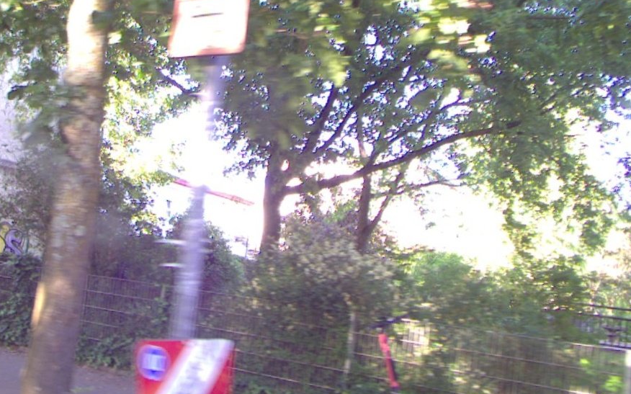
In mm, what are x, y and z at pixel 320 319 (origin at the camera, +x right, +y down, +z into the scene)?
(44, 1279, 7766)

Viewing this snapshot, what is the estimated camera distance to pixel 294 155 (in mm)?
4018

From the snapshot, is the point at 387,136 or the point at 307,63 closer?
the point at 307,63

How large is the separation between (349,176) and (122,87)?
12282mm

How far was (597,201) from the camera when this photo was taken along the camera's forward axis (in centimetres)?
1729

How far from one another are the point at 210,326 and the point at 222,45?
834cm

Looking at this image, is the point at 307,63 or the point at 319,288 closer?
the point at 307,63

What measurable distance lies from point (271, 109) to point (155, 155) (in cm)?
1819

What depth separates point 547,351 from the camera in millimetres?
7076

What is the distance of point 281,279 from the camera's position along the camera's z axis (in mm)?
8025

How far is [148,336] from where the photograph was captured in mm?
8594

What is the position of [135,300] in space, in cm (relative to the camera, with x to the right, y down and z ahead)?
(-260, 144, 996)

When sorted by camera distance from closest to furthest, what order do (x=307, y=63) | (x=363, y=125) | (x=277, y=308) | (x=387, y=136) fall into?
(x=307, y=63)
(x=277, y=308)
(x=363, y=125)
(x=387, y=136)

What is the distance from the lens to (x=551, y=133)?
1422cm

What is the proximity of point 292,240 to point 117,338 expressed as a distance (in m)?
2.50

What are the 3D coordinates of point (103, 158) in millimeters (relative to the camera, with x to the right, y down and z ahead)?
(-1183, -211, 3860)

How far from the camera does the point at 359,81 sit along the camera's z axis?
4.13m

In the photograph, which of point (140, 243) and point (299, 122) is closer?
point (299, 122)

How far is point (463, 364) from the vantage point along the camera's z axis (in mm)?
7107

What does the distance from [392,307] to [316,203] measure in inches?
257

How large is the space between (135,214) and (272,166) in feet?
17.7

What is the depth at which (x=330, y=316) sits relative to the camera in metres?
7.81

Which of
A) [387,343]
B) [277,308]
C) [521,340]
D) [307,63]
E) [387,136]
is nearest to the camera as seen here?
[307,63]
